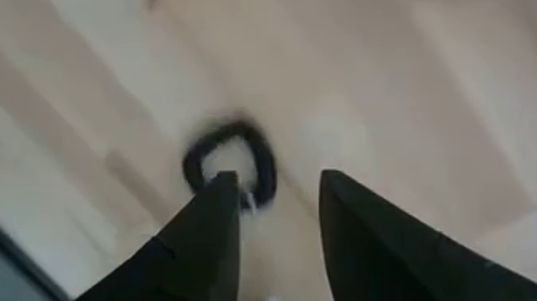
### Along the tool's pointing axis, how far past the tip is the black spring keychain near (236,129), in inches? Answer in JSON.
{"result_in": 5.7}

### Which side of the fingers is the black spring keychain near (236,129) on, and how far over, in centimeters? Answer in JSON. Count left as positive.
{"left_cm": 1.2}

